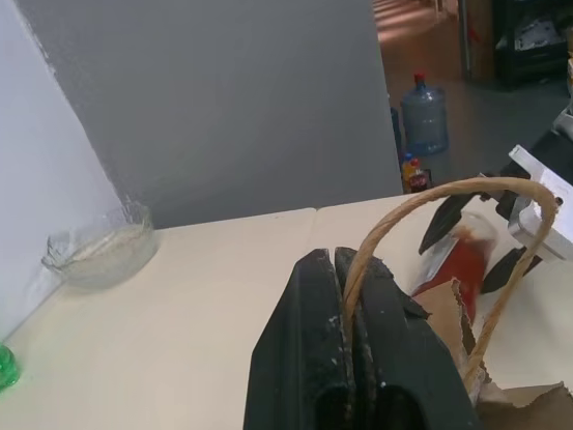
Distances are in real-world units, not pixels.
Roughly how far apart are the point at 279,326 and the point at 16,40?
0.748m

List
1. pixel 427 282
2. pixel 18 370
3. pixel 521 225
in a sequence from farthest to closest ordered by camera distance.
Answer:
pixel 18 370 > pixel 427 282 > pixel 521 225

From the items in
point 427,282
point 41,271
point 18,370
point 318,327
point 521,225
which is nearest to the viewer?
point 318,327

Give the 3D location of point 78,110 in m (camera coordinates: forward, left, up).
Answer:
(0.711, 0.356, 0.179)

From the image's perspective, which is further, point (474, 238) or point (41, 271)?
point (41, 271)

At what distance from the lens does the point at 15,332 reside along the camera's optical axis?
21.93 inches

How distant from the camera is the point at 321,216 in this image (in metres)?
0.581

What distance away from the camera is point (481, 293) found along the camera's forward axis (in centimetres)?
34.5

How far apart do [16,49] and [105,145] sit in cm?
18.8

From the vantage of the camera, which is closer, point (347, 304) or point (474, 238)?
point (347, 304)

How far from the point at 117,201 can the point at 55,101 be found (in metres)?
0.198

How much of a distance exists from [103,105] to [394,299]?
2.451 ft

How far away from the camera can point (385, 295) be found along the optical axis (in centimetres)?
7.0

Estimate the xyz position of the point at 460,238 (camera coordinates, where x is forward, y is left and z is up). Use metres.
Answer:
(0.361, -0.157, -0.022)

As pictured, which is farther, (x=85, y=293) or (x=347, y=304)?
(x=85, y=293)

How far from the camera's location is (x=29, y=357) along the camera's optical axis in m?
0.497

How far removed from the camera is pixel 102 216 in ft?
2.341

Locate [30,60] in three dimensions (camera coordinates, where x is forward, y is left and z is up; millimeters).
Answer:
(650, 399, 241)

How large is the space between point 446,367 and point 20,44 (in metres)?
0.773

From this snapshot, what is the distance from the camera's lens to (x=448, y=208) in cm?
33.5

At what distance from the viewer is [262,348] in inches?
2.64

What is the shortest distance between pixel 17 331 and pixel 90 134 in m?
0.346

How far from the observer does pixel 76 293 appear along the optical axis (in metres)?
0.598
